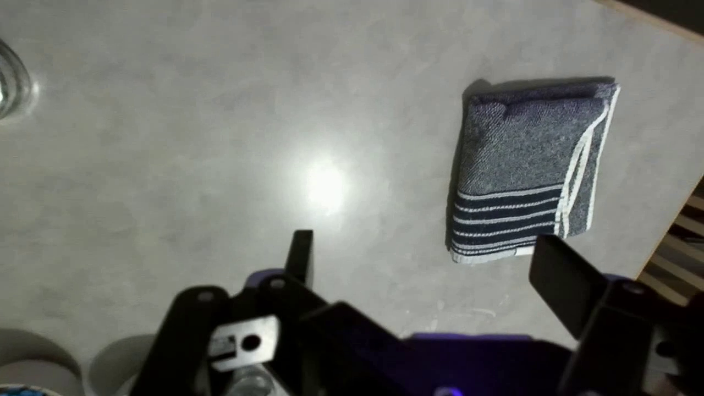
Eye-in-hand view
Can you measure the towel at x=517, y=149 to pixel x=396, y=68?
18.7cm

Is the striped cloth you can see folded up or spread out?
The striped cloth is folded up.

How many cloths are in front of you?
Just one

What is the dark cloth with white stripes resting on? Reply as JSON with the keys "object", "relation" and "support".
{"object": "striped cloth", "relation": "on", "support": "grey surface"}

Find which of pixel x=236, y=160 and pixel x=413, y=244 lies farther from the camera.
Pixel x=413, y=244

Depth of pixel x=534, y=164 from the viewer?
54.9cm

